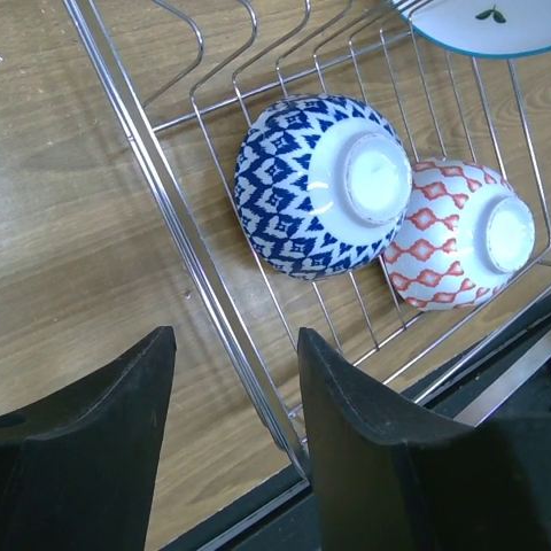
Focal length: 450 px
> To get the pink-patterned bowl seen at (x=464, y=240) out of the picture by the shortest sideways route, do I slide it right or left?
Right
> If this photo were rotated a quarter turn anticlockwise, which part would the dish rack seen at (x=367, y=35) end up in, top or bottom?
Top
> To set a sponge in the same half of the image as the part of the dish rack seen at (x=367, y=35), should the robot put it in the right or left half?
Right
